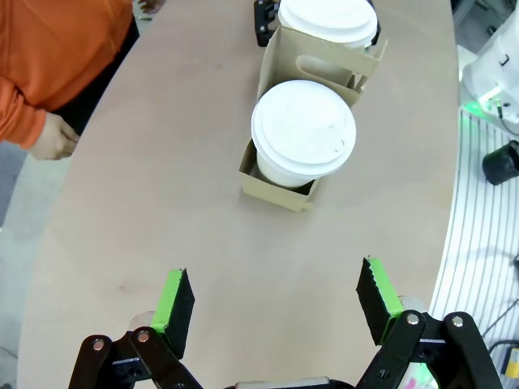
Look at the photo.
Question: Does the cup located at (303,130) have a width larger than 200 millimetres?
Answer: no

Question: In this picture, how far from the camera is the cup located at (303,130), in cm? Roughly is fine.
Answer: 24 centimetres

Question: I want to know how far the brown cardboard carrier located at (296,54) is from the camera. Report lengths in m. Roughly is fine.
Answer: 0.24 metres

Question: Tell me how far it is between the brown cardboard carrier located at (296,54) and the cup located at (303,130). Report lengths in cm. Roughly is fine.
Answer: 7 centimetres

